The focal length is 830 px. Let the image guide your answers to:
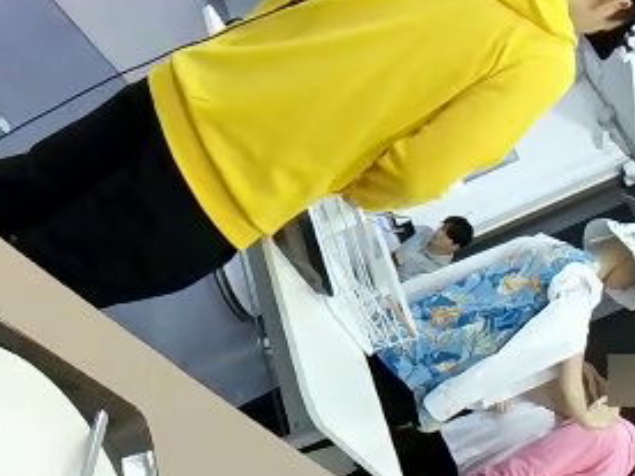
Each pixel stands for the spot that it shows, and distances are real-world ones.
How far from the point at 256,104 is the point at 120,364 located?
576 millimetres

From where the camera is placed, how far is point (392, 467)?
175.6 cm

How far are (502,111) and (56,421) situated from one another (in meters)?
0.858

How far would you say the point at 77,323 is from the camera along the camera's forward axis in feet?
2.324

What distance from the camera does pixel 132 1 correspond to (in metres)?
4.211

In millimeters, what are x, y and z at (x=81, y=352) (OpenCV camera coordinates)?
(-201, 95, 688)

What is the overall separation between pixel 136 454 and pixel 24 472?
0.542 ft

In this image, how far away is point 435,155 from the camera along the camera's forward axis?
124.5 centimetres

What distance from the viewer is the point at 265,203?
1275mm

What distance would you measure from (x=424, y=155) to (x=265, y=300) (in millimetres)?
446

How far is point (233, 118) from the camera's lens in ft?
4.043

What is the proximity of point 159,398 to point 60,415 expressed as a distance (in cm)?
22.6

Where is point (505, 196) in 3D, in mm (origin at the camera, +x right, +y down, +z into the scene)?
(1000, -232, 4401)

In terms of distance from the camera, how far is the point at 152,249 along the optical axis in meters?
1.311

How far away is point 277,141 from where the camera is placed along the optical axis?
48.63 inches

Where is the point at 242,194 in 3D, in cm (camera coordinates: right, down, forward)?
(-11.3, -6.7, 126.2)

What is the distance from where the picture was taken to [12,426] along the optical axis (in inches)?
20.78
